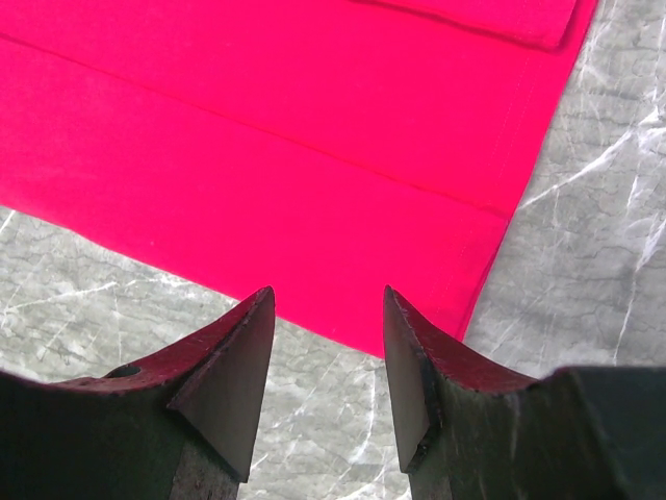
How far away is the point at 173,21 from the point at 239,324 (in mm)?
202

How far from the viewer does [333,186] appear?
0.23m

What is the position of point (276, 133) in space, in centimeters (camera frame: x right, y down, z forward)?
(-3.7, -6.4, 23.0)

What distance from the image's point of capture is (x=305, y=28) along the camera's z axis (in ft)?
0.71

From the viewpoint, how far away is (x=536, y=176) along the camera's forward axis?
0.705 feet

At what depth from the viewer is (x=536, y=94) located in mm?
206

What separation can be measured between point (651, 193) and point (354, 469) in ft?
0.76

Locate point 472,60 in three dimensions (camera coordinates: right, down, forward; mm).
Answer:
(67, -95, 207)

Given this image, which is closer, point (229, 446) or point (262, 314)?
point (229, 446)

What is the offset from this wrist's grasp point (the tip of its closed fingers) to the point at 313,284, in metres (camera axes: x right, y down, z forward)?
(-0.011, 0.003, 0.090)

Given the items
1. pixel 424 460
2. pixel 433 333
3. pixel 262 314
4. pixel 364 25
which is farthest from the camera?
pixel 364 25

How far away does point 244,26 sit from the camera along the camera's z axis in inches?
8.73

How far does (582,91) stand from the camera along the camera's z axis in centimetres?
20.4

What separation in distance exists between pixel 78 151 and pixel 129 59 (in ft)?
0.21

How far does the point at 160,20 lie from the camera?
22.9 cm

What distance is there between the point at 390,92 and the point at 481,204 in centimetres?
7.6

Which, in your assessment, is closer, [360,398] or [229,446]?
[229,446]

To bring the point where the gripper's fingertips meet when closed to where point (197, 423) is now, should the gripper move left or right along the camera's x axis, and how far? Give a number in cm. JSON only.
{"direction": "left", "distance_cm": 2.0}

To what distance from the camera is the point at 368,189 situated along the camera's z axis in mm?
225

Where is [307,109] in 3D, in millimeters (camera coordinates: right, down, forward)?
(-19, -76, 224)

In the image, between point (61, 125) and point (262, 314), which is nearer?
point (262, 314)

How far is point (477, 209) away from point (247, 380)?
156 mm

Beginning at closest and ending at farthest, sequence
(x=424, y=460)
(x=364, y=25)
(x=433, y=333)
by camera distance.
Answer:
(x=424, y=460), (x=433, y=333), (x=364, y=25)

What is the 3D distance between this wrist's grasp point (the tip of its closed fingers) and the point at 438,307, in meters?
0.10

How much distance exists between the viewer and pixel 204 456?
0.08m

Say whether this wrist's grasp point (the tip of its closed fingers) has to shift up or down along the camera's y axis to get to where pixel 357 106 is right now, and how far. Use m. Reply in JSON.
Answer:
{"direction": "up", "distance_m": 0.094}

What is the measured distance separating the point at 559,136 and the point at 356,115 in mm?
106
